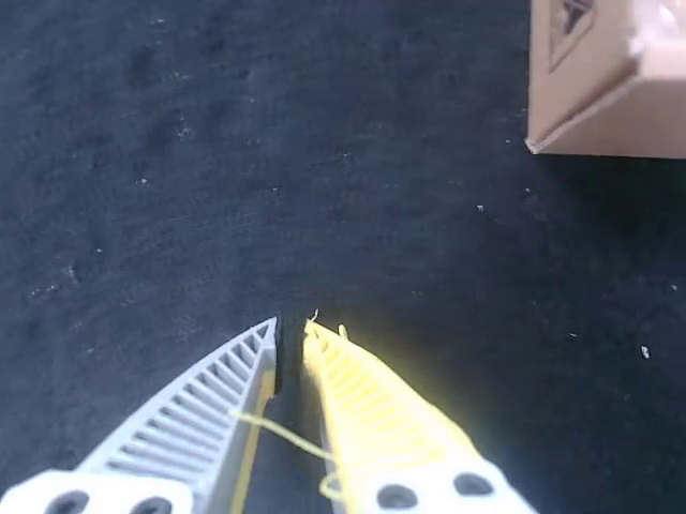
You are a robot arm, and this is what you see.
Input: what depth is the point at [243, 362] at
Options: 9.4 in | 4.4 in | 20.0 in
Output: 4.4 in
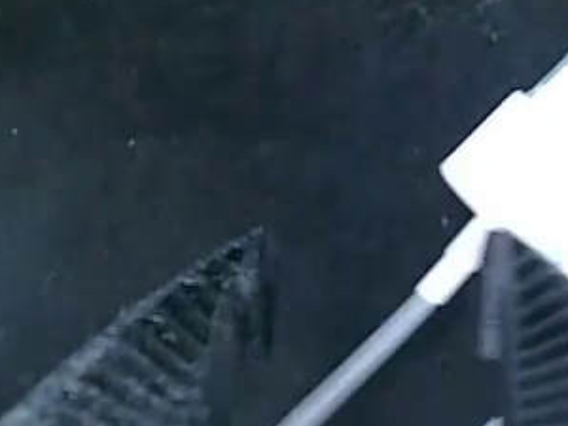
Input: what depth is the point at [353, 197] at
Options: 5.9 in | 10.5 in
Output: 5.9 in
